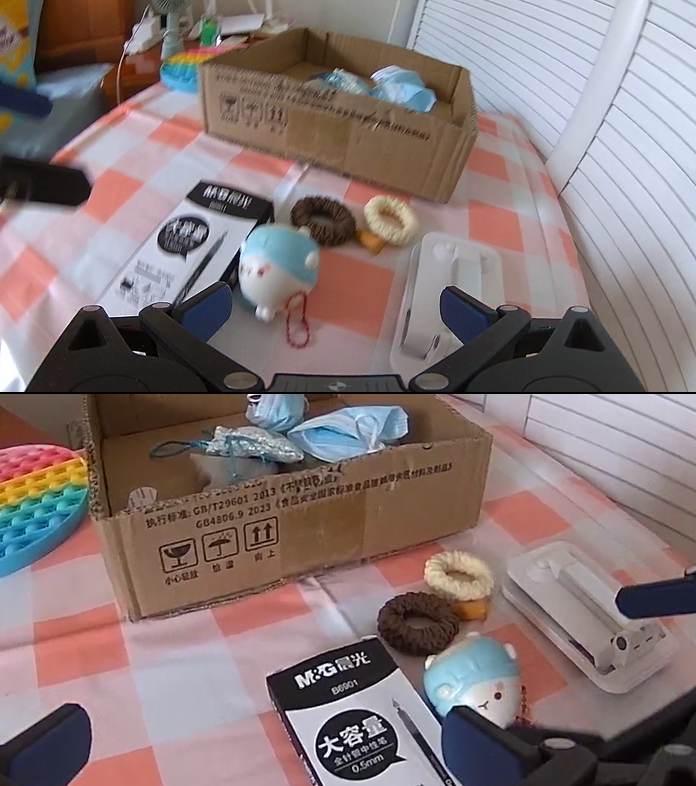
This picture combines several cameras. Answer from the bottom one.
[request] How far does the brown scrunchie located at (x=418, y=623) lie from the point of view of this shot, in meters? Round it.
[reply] Approximately 0.32m.
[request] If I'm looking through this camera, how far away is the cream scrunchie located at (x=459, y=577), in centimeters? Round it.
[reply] That's 35cm.
